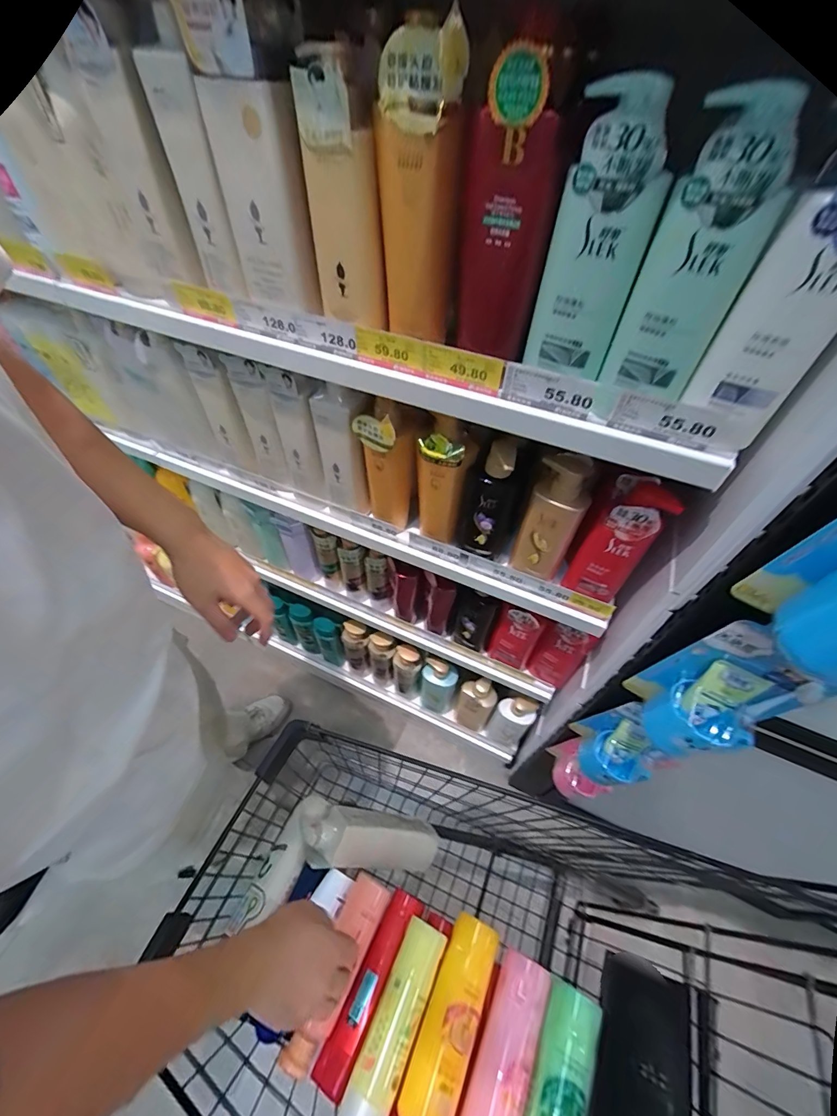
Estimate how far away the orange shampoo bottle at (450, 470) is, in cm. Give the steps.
Edge pixels: (456, 419), (422, 535)
Physical span ≈ 18.0 cm
Span in the image = sqrt((456 - 422)^2 + (535 - 419)^2) = 121 px
Focal length ≈ 410 px
Distance = focal length * physical span / span in the image = 410 * 18.0 / 121 = 61.0 cm
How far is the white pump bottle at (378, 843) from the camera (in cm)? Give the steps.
Edge pixels: (301, 830), (437, 849)
Physical span ≈ 21.3 cm
Span in the image = sqrt((437 - 301)^2 + (849 - 830)^2) = 137 px
Distance = focal length * physical span / span in the image = 410 * 21.3 / 137 = 63.7 cm
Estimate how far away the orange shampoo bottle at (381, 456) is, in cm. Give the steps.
Edge pixels: (385, 399), (385, 523)
Physical span ≈ 18.8 cm
Span in the image = 523 - 399 = 124 px
Distance = focal length * physical span / span in the image = 410 * 18.8 / 124 = 62.2 cm
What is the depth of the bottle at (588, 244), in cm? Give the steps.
Edge pixels: (646, 70), (574, 377)
Physical span ≈ 26.0 cm
Span in the image = sqrt((646 - 574)^2 + (377 - 70)^2) = 315 px
Distance = focal length * physical span / span in the image = 410 * 26.0 / 315 = 33.8 cm
